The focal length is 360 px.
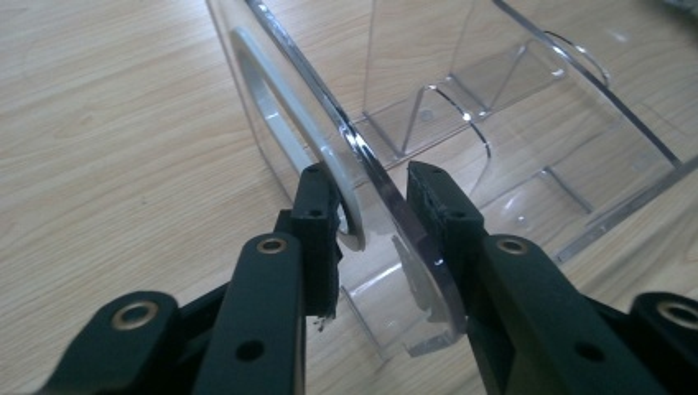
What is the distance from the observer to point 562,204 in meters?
0.227

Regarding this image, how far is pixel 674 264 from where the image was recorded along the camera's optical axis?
20.9cm

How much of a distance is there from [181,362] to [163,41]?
31.4 centimetres

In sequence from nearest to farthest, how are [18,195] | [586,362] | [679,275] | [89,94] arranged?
[586,362], [679,275], [18,195], [89,94]

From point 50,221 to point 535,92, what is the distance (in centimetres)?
34.7

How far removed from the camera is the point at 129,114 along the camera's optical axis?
26.2 centimetres

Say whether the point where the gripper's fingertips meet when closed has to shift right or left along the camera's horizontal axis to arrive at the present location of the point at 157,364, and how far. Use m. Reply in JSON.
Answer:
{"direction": "left", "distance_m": 0.034}

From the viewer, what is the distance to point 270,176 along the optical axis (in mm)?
237

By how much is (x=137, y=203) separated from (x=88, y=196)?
3.4 cm

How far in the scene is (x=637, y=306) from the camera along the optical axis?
6.1cm

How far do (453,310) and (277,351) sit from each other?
45 mm

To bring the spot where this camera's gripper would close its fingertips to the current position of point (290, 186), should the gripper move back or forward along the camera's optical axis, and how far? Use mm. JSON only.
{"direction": "forward", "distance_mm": 118}

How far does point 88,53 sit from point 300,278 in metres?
0.334

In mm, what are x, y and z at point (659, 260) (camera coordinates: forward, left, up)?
(210, -184, -37)

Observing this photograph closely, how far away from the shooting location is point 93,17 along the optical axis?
31.5 cm

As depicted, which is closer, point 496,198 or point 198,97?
point 496,198

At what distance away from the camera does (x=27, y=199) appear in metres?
0.228

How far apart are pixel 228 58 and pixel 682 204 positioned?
0.339 meters

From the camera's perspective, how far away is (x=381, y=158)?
24.3 cm

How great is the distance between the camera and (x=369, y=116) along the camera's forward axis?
0.859 ft

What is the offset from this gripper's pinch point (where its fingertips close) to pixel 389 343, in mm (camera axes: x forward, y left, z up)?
(80, -17, -81)

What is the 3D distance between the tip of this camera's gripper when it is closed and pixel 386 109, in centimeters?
17.0

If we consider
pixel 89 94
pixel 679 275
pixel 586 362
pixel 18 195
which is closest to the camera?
pixel 586 362

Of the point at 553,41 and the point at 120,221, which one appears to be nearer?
the point at 120,221

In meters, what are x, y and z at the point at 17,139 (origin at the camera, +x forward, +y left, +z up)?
(0.251, 0.235, 0.042)

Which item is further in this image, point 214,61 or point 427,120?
point 214,61

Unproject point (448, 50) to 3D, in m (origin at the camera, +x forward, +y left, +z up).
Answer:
(0.291, -0.081, 0.121)
